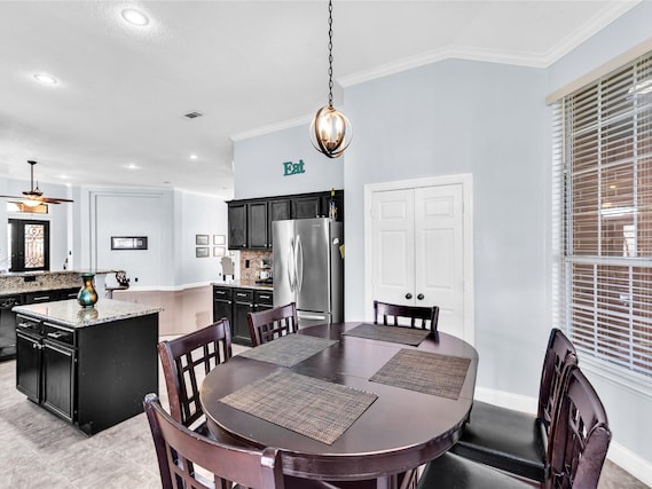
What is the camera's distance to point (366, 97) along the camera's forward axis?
357cm

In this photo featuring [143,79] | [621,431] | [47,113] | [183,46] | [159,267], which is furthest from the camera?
[159,267]

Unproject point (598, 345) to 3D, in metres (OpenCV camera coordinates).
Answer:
(2.04, 0.75, 2.48)

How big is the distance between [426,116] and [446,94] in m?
0.25

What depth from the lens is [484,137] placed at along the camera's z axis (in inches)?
118

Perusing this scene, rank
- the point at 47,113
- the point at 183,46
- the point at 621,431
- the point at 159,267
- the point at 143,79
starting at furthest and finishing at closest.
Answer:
1. the point at 159,267
2. the point at 47,113
3. the point at 143,79
4. the point at 183,46
5. the point at 621,431

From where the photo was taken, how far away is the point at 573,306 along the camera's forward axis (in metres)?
2.70

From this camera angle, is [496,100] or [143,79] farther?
[143,79]

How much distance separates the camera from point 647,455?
206 centimetres

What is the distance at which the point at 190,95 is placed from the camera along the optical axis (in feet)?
13.1

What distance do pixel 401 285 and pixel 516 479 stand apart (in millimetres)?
2050

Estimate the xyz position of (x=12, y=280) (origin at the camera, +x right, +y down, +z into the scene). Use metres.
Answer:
(-4.41, 0.50, 4.66)

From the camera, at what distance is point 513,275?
9.59 feet

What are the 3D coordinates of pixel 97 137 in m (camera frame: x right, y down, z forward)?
(-3.84, -1.80, 5.59)

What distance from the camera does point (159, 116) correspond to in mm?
4641

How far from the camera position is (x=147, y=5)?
245 centimetres

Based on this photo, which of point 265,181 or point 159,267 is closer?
point 265,181

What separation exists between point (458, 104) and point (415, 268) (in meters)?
1.59

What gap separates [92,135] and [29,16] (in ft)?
10.9

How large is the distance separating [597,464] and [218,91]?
170 inches

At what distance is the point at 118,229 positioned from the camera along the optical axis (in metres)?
10.0

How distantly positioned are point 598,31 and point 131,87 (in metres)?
4.40

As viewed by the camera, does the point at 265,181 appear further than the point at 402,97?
Yes
